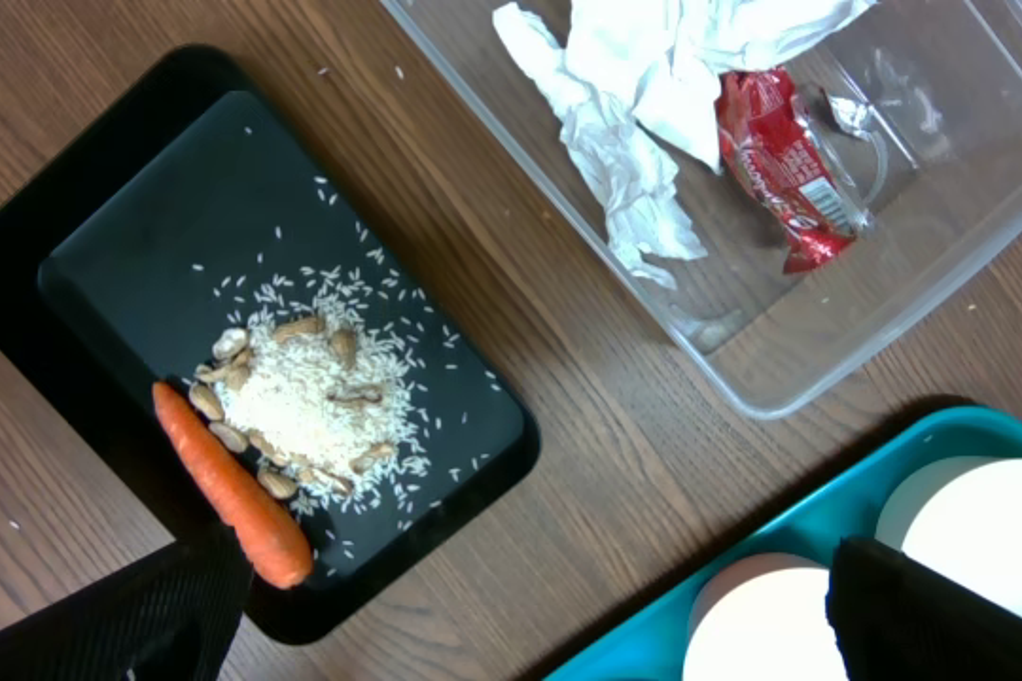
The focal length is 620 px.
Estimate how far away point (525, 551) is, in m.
0.36
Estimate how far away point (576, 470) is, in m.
0.35
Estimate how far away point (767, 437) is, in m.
0.35
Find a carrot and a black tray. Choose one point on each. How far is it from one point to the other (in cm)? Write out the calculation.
Carrot: at (275, 545), depth: about 32.6 cm
Black tray: at (169, 192), depth: about 33.1 cm
Gap across the image: about 19.9 cm
Depth gap = 33.1 - 32.6 = 0.5 cm
Straight-line distance = sqrt(gap across the image^2 + depth gap^2) = sqrt(19.9^2 + 0.5^2) = 19.9 cm
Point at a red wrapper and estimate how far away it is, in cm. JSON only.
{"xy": [771, 154], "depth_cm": 30.9}
